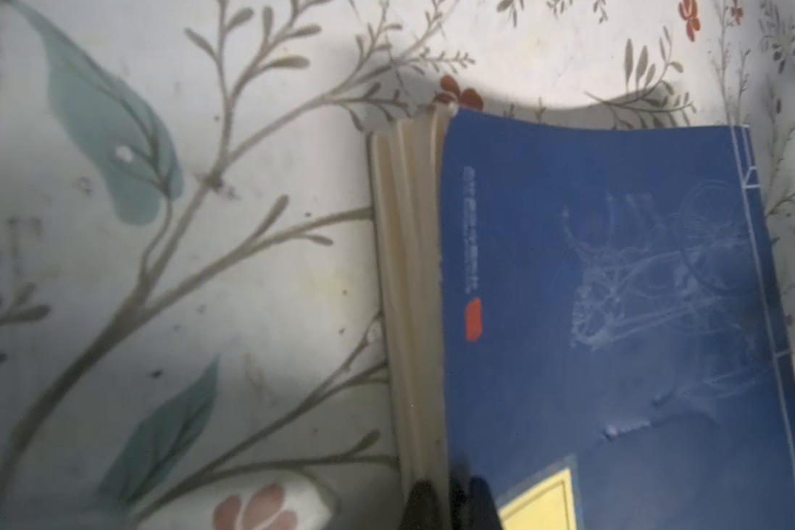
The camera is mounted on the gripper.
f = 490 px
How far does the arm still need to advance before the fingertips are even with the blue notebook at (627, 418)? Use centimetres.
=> 3.0 centimetres more.
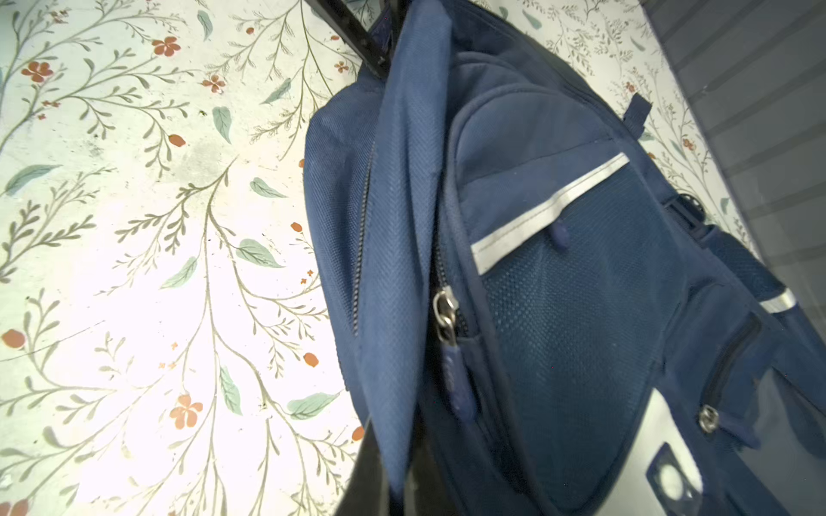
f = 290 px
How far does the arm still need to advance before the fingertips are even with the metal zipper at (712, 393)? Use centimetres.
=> 6.5 centimetres more.
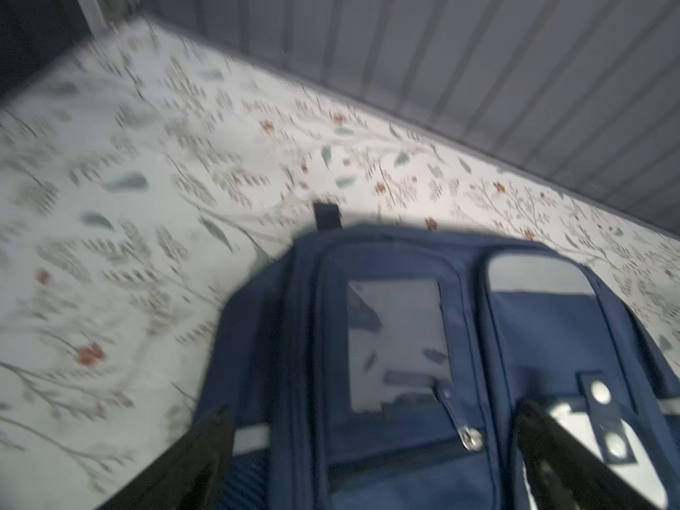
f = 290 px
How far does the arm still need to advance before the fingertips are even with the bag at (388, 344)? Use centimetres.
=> 8.8 centimetres more.
